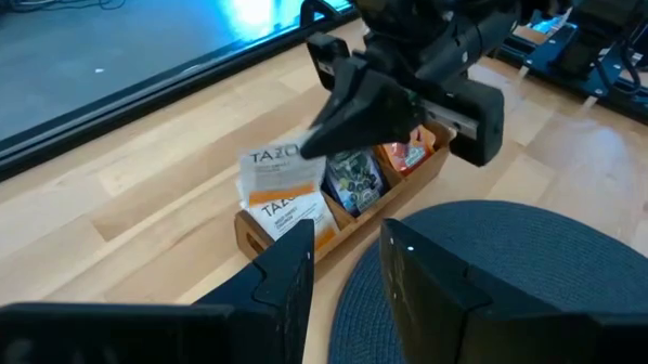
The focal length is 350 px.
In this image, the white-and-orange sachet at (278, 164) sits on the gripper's left.
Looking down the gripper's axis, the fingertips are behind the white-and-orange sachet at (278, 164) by 0.153 meters.
